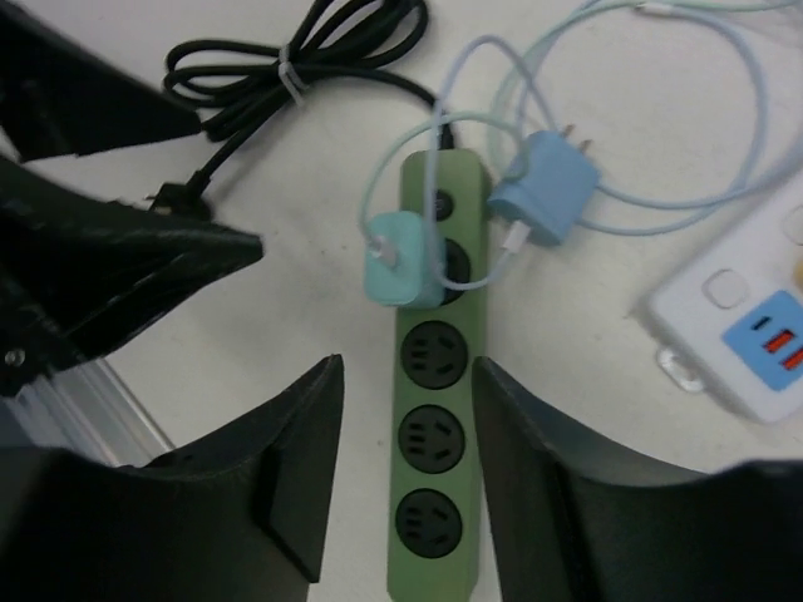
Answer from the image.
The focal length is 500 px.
Would a block dropped immediately to the image-right of the teal plug at pixel (399, 261) crowd the space between the teal plug at pixel (399, 261) and the loose blue plug at pixel (546, 188)?
A. yes B. no
A
If the items were listed from top to bottom as they appear in the image, would the white power strip come after the loose blue plug at pixel (546, 188)?
A. no B. yes
B
Suppose this photo were printed on window glass so it reads correctly from indoors. Seen from outdoors, is the white power strip to the left or right of the teal plug at pixel (399, 261)?
A. right B. left
B
Moving your eyes upward from the bottom of the picture, which do you hit first: the white power strip or the loose blue plug at pixel (546, 188)?
A. the loose blue plug B. the white power strip
B
To separate the loose blue plug at pixel (546, 188) from the white power strip by inserting the gripper between them, on which side of the white power strip does it enter in the image, right or left?
A. right B. left
B
